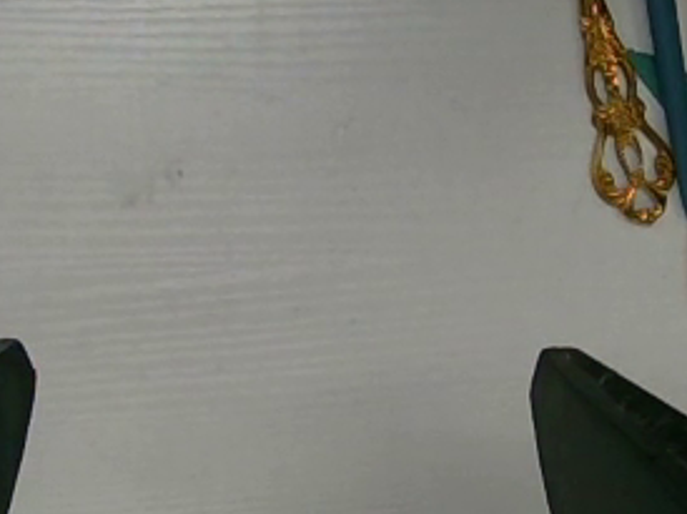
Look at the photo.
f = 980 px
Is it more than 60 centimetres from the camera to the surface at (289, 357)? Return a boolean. false
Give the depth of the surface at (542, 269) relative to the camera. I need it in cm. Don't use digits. thirty-one centimetres
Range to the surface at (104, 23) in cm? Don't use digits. thirty centimetres
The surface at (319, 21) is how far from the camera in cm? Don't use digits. thirty centimetres
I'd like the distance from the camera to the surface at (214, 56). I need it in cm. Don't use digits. thirty centimetres
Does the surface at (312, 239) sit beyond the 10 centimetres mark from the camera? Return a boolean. true
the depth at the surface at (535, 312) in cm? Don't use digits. thirty-one centimetres
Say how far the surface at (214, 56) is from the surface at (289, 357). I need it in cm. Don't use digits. ten centimetres
